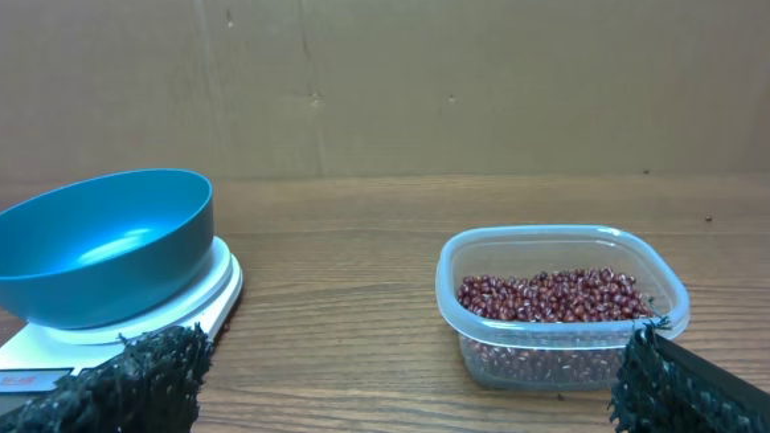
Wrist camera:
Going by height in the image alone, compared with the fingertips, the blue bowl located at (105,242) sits higher.
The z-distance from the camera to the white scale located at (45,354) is 12.3 in.
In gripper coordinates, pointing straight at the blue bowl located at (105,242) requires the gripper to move down.
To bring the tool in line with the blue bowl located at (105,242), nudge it left.
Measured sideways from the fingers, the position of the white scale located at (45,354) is 10.7 in to the left.
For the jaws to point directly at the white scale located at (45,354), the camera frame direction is down.
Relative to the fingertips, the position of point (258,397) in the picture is lower.
